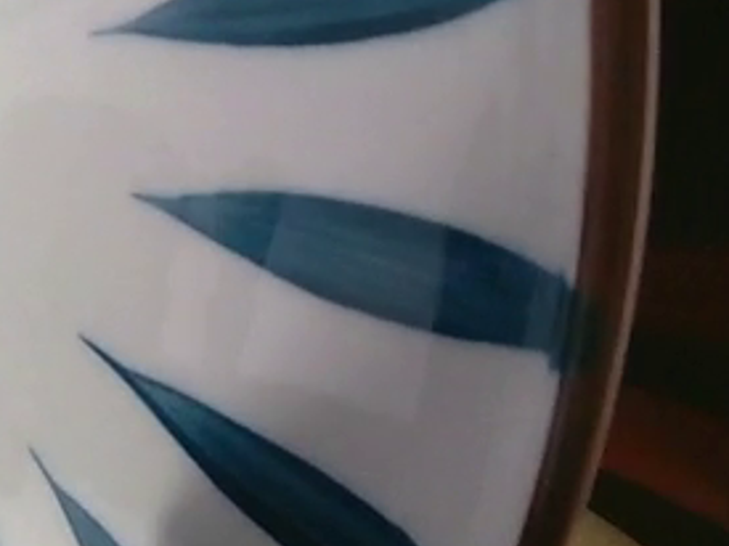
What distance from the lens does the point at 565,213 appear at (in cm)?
7.5

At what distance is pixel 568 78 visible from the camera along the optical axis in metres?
0.074

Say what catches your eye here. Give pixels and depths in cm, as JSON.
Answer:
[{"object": "striped plate", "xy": [17, 128], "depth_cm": 10.6}]

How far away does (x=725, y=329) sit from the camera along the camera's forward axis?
0.352 ft

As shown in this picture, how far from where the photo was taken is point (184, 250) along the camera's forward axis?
94 mm

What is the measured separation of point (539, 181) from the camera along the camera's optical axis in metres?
0.076

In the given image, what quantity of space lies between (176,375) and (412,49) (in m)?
0.037

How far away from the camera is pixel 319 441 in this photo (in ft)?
0.286

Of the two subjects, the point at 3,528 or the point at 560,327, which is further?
the point at 3,528

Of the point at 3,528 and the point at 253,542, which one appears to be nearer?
the point at 253,542

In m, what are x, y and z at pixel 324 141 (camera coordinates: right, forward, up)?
(-0.003, 0.085, 0.011)

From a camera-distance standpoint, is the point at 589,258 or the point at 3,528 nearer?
the point at 589,258

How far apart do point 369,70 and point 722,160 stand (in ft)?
0.141

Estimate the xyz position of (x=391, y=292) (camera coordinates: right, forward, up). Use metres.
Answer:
(0.002, 0.083, -0.002)

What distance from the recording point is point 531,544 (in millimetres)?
78

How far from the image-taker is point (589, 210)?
0.245 ft
